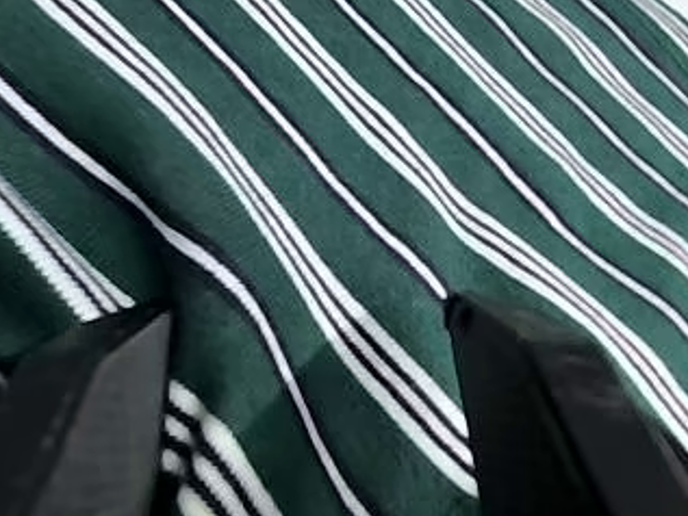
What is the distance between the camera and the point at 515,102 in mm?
172

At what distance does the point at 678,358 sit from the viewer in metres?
0.152

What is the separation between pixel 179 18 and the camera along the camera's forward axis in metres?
0.132

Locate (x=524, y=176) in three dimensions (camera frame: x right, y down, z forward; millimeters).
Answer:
(44, -20, 160)

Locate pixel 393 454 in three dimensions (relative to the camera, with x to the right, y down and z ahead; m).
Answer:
(0.008, 0.031, 0.105)

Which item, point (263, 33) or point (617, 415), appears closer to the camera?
point (617, 415)

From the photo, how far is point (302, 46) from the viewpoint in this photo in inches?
5.70

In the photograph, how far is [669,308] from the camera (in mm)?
160

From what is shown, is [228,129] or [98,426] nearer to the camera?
[98,426]

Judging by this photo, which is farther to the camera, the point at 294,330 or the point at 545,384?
the point at 294,330

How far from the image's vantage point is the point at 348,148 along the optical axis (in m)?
0.136

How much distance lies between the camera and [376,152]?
5.46 inches

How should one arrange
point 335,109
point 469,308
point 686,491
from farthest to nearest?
point 335,109
point 469,308
point 686,491

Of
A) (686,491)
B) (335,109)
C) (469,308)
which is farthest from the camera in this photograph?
(335,109)

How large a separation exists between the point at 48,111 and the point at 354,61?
7.1cm

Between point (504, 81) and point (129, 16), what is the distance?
9.8 centimetres

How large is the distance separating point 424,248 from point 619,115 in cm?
9.7

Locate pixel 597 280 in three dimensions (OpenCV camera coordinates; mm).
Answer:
(58, 5, 151)

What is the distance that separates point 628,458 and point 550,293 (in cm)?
7.9

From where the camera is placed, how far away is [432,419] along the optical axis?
10.9 cm

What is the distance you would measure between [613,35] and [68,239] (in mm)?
184

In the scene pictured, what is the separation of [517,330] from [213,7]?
9.7 cm

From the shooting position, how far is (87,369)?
74mm
